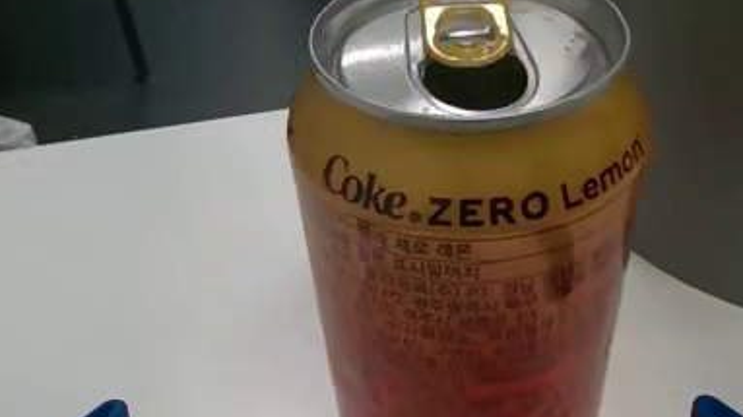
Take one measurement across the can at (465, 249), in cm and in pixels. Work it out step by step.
Real span ~ 5.9 cm
Edge pixels: (315, 277), (632, 219)
Span in pixels = sqrt((632 - 315)**2 + (277 - 219)**2) = 322 px
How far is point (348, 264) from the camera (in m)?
0.13
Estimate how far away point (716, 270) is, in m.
0.24
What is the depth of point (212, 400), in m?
0.22
